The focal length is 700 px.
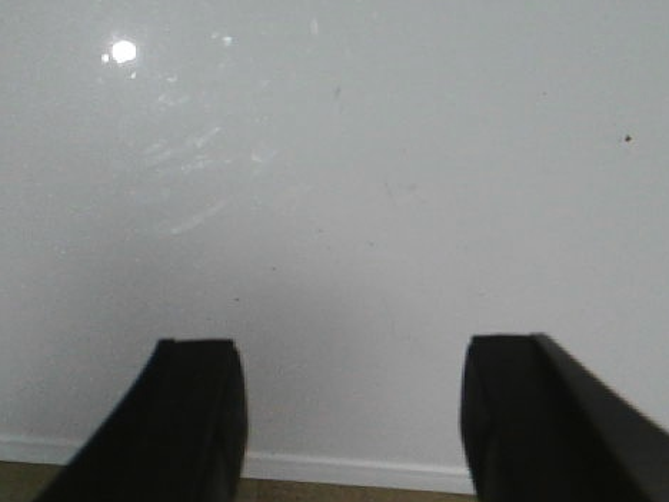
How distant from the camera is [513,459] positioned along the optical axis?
3.38 inches

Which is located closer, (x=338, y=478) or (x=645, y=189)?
(x=338, y=478)

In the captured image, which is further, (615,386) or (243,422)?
(615,386)

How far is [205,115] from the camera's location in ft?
1.131

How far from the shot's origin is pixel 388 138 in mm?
349

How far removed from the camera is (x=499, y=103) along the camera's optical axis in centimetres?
36.0

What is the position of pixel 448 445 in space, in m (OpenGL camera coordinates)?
(0.049, -0.083, -0.311)

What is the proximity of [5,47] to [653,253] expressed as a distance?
334 mm

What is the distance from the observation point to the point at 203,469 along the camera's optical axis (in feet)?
0.270

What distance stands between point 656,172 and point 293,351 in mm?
204

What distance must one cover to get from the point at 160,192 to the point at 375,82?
0.121m

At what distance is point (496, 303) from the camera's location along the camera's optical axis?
1.084 feet

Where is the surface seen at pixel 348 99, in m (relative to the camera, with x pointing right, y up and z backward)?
(0.007, 0.077, -0.354)

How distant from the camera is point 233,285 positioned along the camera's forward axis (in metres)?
0.323

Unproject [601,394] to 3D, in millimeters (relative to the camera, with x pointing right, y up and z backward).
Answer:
(34, -18, -90)

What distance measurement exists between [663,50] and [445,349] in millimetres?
207

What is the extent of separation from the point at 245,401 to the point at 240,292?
21.2cm

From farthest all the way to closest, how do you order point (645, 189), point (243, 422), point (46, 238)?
point (645, 189) → point (46, 238) → point (243, 422)

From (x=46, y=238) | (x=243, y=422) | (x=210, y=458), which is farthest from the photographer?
(x=46, y=238)

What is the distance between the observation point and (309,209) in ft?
1.101

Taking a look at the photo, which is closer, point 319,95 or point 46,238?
point 46,238

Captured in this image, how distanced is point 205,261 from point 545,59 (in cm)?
20.7

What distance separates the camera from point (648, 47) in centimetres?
37.7
